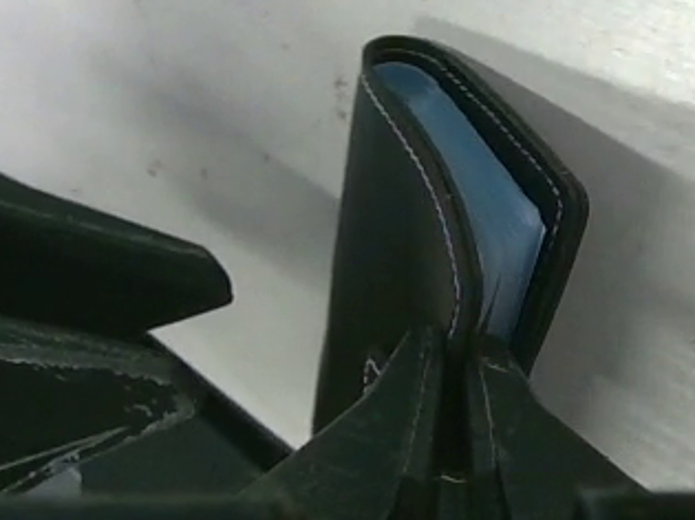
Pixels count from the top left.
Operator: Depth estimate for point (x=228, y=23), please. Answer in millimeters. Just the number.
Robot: 229
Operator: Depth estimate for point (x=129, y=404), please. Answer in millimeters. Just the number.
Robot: 168
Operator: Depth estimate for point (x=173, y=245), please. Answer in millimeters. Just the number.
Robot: 185
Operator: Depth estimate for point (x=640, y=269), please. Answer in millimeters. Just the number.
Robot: 166
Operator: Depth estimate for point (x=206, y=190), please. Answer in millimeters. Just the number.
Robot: 261
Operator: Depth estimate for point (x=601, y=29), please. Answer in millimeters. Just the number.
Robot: 155
